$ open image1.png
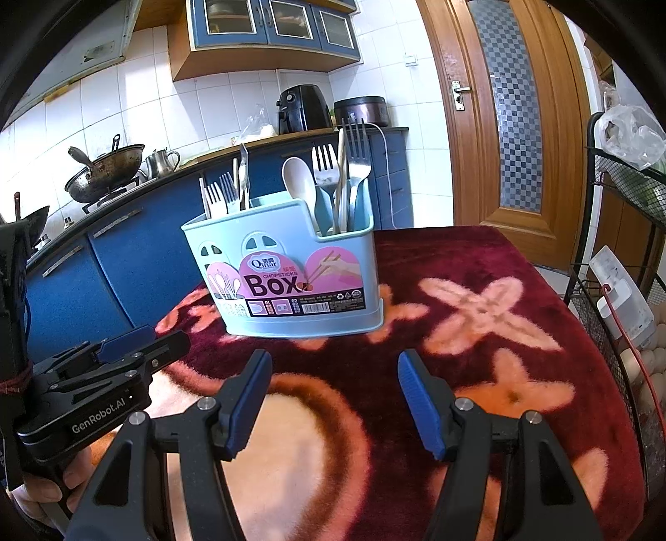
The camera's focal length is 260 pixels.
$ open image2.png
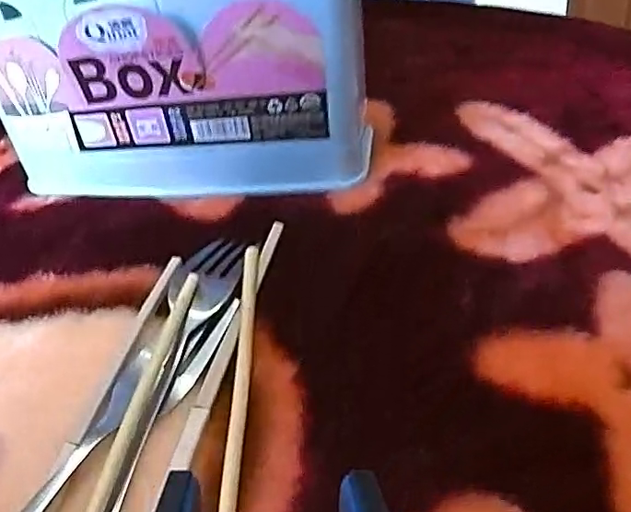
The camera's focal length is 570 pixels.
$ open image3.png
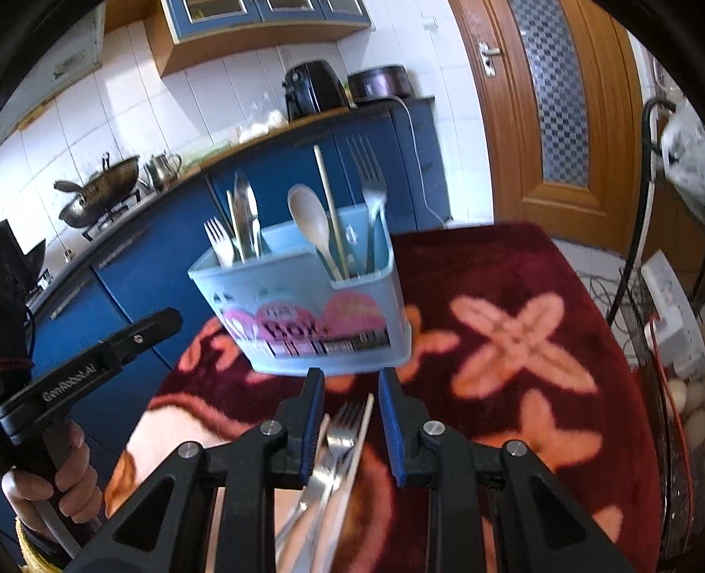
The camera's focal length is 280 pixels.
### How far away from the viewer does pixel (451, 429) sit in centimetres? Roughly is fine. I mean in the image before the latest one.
16 cm

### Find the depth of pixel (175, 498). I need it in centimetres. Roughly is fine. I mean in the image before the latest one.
10 cm

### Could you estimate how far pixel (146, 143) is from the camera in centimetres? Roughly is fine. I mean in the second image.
26 cm

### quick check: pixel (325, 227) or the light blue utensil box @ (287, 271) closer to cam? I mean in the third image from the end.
the light blue utensil box @ (287, 271)

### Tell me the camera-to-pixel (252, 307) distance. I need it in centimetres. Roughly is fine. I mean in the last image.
24 cm

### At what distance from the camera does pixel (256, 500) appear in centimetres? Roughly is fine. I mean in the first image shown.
12 cm

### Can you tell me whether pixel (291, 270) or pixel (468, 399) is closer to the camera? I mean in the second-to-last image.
pixel (468, 399)

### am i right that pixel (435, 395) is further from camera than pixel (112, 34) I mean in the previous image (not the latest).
nope

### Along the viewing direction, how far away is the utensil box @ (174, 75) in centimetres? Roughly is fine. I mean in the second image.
23 cm

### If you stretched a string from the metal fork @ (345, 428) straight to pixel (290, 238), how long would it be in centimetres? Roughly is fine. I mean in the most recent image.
18 cm

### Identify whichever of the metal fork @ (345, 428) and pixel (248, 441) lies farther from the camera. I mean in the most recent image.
the metal fork @ (345, 428)

